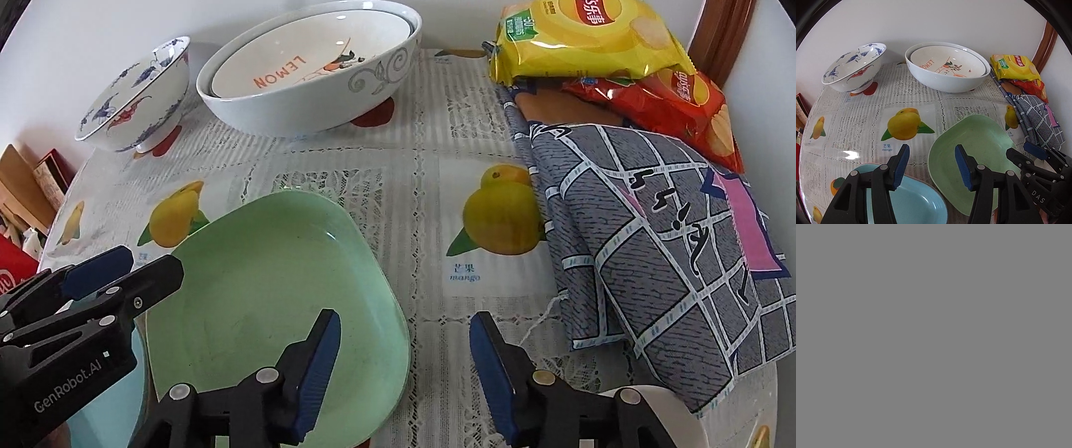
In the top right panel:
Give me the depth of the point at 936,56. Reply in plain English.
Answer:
I'd say 0.27 meters.
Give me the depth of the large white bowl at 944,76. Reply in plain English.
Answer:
I'd say 0.15 meters.
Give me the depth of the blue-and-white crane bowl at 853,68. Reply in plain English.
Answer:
I'd say 0.22 meters.
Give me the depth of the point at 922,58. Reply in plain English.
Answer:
I'd say 0.25 meters.
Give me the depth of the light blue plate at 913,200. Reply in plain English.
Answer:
I'd say 0.11 meters.
